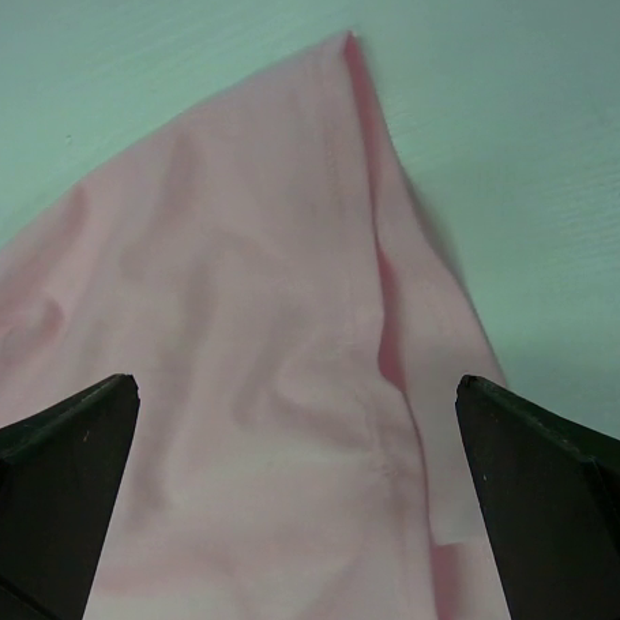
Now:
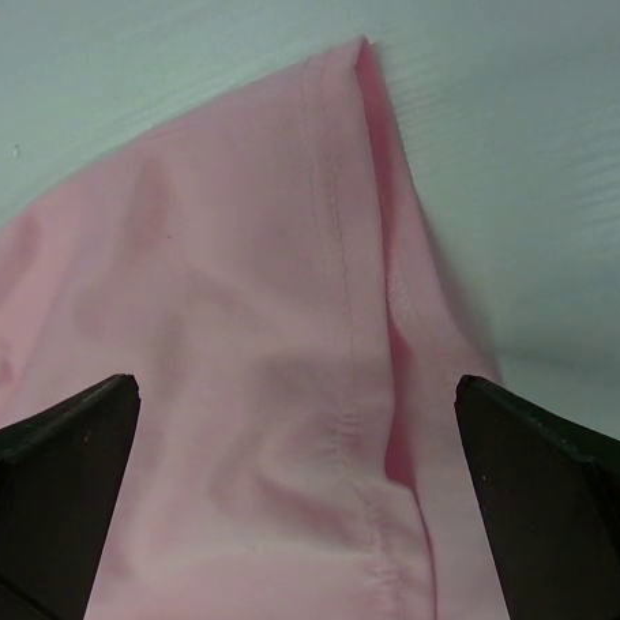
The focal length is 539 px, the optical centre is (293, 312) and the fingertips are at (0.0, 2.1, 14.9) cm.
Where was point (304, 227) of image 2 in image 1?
[309, 184]
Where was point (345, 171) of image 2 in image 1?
[339, 136]
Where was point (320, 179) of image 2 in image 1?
[321, 144]
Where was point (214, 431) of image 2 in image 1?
[236, 361]
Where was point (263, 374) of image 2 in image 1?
[278, 309]
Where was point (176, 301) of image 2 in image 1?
[205, 252]
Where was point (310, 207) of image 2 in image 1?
[313, 167]
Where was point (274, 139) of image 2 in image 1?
[283, 114]
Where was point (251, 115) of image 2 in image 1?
[264, 95]
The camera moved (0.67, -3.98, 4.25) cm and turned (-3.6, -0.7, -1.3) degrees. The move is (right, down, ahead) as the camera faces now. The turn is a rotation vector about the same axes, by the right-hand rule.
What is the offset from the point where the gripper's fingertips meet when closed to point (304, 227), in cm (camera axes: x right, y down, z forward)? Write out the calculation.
Same point in image 1: (309, 184)
Lens distortion: small
Without the rotation = (309, 184) rotated by (3.6, 0.7, 1.3) degrees = (319, 148)
Shift in y = 148 - 227 = -79 px
Pixels from centre = 148 - 312 = -164 px
Depth = (focal length × move down - pixels from centre × move ahead) / shift = (539 × (-3.98) - (-164) × 4.25) / (-79) = (-2145.22 - (-697)) / (-79) = -1448.22 / (-79) = 18.3 cm
Right of the camera = (x - centre x) × depth / focal length = (304 - 293) × 18.3 / 539 = 0.4 cm
Down from the camera = (y - centre y) × depth / focal length = (227 - 312) × 18.3 / 539 = -2.9 cm
Offset = (right, down, depth) - fingertips = (0.4, -2.9, 18.3) - (0.0, 2.1, 14.9) = (0.4, -5.0, 3.4) cm
Would the fingertips close on that exact spot? no
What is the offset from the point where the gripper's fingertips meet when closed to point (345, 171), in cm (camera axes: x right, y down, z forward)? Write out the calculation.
Same point in image 1: (339, 136)
Lens distortion: small
Without the rotation = (339, 136) rotated by (3.6, 0.7, 1.3) degrees = (351, 99)
Shift in y = 99 - 171 = -72 px
Pixels from centre = 99 - 312 = -213 px
Depth = (focal length × move down - pixels from centre × move ahead) / shift = (539 × (-3.98) - (-213) × 4.25) / (-72) = (-2145.22 - (-905.25)) / (-72) = -1239.97 / (-72) = 17.2 cm
Right of the camera = (x - centre x) × depth / focal length = (345 - 293) × 17.2 / 539 = 1.7 cm
Down from the camera = (y - centre y) × depth / focal length = (171 - 312) × 17.2 / 539 = -4.5 cm
Offset = (right, down, depth) - fingertips = (1.7, -4.5, 17.2) - (0.0, 2.1, 14.9) = (1.7, -6.6, 2.3) cm
Would the fingertips close on that exact spot? no
